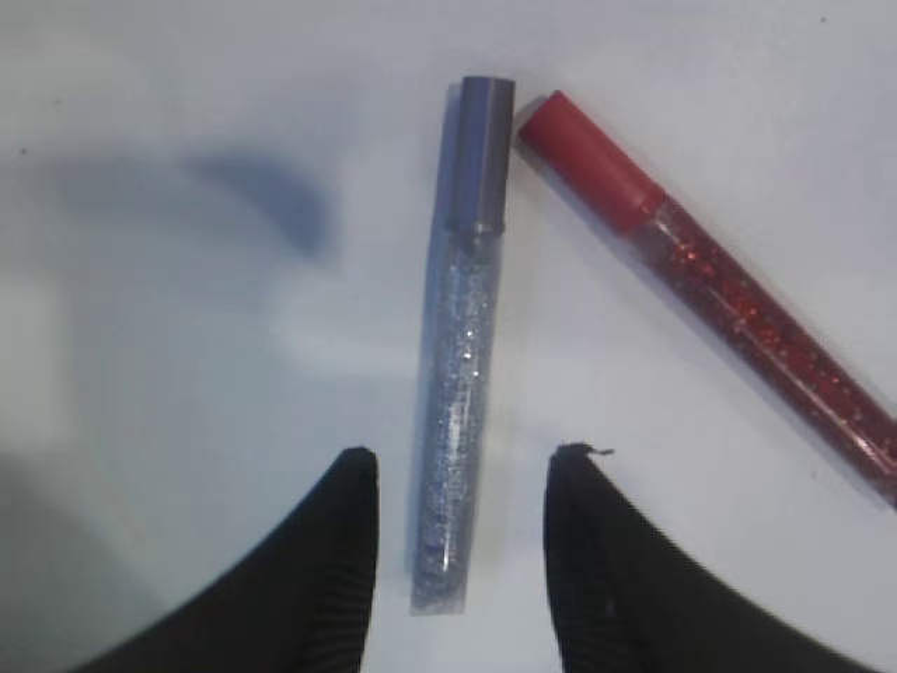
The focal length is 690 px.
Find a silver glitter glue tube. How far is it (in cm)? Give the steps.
Pixel: (461, 352)
Edge pixels: (435, 613), (479, 75)
Size in the image = sqrt((479 - 435)**2 + (613 - 75)**2) = 540 px
Actual size ~ 13.6 cm
Depth = focal length * actual size / size in the image = 690 * 13.6 / 540 = 17.4 cm
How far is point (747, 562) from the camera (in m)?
0.176
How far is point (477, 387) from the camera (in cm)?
16.5
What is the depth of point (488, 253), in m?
0.155
